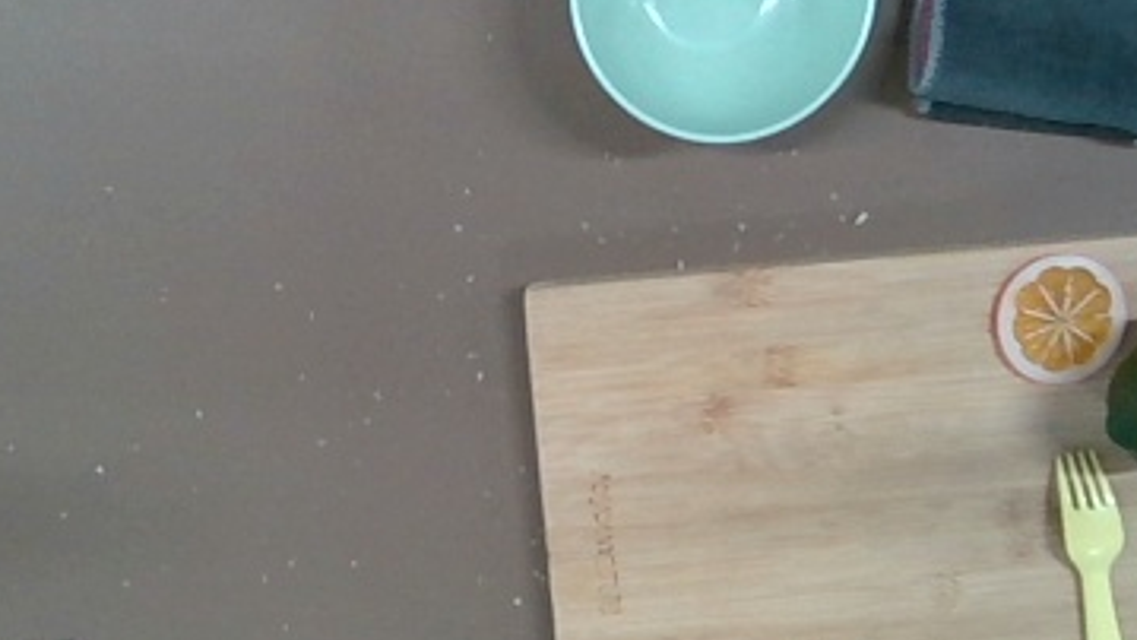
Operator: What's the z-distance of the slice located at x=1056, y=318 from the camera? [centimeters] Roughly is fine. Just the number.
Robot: 53
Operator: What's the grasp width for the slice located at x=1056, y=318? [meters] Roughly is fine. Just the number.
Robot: 0.06
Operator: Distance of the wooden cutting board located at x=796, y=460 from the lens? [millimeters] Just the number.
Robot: 547
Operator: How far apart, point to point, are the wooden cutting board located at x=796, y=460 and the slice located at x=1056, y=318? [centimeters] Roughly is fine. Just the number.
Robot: 13
